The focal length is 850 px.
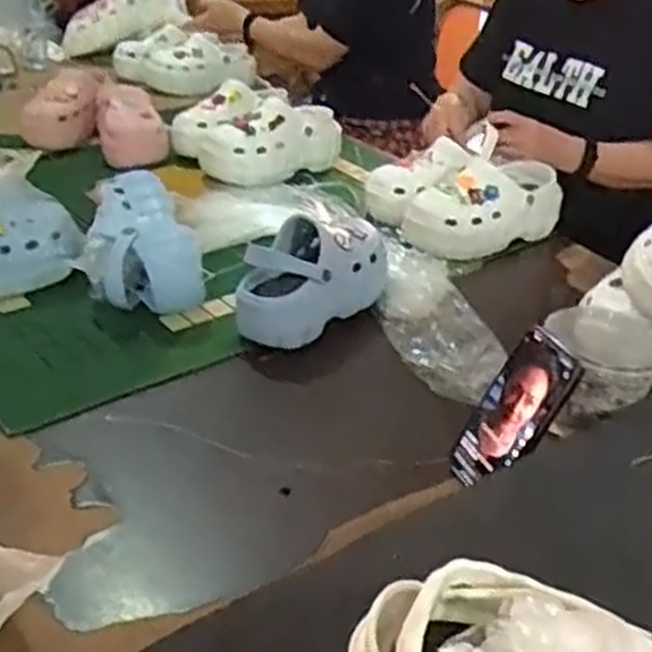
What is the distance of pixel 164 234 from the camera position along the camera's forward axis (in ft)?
3.326

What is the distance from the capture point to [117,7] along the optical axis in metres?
1.951

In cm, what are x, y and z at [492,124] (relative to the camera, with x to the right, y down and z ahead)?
(25.9, -31.3, 134.2)

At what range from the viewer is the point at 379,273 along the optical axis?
42.57 inches

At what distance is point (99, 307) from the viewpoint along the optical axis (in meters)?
1.025

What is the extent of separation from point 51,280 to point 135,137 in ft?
1.434

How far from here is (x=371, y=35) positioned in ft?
6.526

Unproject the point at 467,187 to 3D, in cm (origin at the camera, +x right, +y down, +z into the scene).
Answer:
(19.8, -19.3, 120.2)

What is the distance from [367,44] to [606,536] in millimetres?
1609

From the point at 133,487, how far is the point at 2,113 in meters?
1.139

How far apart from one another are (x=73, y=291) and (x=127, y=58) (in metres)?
0.910

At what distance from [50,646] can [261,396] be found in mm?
405

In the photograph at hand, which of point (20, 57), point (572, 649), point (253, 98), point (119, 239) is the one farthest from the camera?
point (20, 57)

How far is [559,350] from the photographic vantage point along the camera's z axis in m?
0.751

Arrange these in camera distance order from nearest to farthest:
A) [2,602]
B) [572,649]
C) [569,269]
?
[572,649], [2,602], [569,269]

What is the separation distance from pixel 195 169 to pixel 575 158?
0.624 m

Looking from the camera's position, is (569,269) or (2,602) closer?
(2,602)

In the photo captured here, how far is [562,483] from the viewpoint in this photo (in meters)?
0.657

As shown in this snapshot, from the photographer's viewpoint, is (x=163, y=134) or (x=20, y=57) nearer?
(x=163, y=134)

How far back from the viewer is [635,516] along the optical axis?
62.9 cm

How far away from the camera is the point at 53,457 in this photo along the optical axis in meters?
0.831

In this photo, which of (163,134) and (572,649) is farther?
(163,134)

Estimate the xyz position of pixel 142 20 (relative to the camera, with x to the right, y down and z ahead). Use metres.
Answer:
(-0.404, -0.670, 1.890)
